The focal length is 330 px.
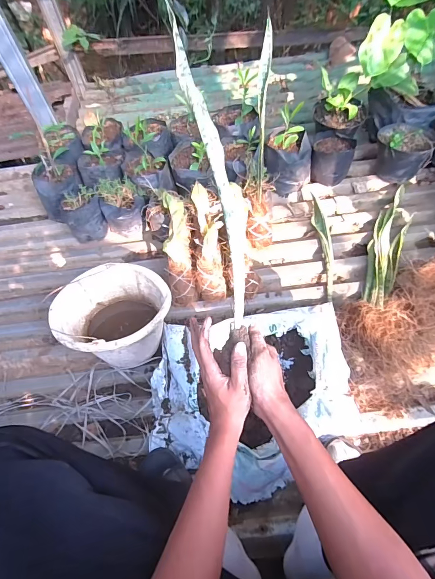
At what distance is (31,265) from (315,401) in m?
0.905

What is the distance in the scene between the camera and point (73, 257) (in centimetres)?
102.0

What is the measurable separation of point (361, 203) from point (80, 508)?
1034 mm

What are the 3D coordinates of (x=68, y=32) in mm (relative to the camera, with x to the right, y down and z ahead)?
(-625, -1076, 1378)

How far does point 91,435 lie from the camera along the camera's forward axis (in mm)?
722

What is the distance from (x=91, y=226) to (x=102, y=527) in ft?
2.632

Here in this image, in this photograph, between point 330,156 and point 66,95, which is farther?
point 66,95

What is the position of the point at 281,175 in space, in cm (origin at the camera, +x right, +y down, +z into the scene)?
(20.0, -35.4, 102.1)

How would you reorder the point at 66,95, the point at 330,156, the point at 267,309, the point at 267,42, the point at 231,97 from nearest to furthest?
the point at 267,42 → the point at 267,309 → the point at 330,156 → the point at 231,97 → the point at 66,95

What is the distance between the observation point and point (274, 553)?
22.97 inches

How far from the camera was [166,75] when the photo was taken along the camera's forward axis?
62.69 inches

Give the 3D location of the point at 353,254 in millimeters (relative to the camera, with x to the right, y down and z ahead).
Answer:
(387, -101, 938)

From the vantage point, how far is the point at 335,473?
387mm

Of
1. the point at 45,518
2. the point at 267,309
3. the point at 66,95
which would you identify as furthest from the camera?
the point at 66,95

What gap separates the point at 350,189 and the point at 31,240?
1.059 meters

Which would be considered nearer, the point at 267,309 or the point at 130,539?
the point at 130,539

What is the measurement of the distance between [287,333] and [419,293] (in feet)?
0.993

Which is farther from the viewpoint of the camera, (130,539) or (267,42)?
(267,42)

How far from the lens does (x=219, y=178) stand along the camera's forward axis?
1.403ft

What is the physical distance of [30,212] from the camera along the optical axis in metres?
1.196

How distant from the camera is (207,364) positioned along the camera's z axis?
1.547ft

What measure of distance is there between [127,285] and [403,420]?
67.5 centimetres

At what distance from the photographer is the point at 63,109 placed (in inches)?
60.31
